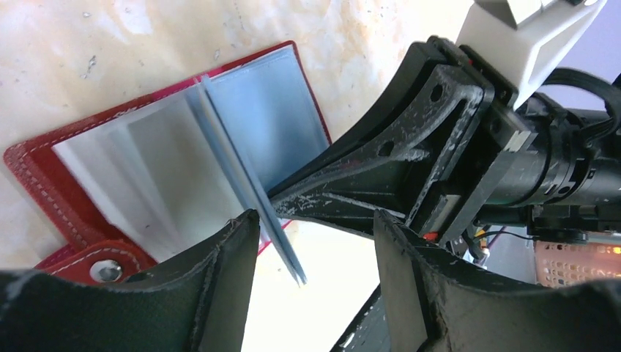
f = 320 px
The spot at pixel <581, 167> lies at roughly 6 inches from the camera.
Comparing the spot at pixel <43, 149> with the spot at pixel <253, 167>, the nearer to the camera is the spot at pixel <43, 149>.
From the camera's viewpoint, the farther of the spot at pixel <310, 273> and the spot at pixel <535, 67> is the spot at pixel <310, 273>.
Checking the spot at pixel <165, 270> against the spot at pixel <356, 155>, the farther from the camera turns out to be the spot at pixel <356, 155>.
